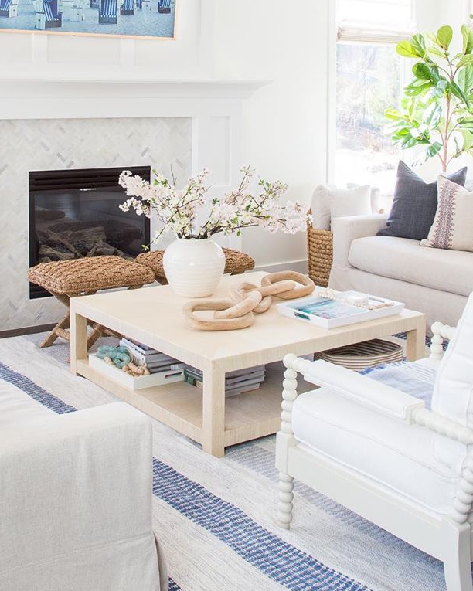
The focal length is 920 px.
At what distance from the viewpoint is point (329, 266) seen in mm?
5885

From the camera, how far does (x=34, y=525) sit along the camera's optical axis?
2.00 meters

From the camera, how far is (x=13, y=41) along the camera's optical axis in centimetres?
493

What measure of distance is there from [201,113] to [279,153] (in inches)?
33.2

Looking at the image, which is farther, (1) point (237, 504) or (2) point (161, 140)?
(2) point (161, 140)

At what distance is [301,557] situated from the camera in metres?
2.67

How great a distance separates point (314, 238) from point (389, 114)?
1165mm

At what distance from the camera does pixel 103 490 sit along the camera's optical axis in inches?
82.6

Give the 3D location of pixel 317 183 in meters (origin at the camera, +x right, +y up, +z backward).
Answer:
(0.58, 0.81, -6.59)

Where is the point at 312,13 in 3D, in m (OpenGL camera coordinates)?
(0.53, 1.97, -6.35)

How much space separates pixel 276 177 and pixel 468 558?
14.3 ft

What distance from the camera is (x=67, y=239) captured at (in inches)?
213

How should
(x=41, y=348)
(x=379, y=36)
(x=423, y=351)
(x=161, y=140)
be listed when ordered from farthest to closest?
(x=379, y=36) > (x=161, y=140) > (x=41, y=348) > (x=423, y=351)

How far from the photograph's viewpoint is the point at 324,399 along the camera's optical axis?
267 cm

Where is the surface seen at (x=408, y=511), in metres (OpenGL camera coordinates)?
(0.43, -0.54, -2.37)

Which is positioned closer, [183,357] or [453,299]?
[183,357]

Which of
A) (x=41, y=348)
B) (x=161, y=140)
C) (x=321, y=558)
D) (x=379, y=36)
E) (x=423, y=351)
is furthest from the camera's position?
(x=379, y=36)

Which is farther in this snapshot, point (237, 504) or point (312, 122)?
point (312, 122)

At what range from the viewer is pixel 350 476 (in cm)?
254

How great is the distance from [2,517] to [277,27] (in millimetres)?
4875

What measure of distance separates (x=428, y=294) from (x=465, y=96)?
184 centimetres

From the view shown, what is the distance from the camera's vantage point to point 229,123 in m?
5.85

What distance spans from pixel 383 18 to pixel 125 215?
2.63 m
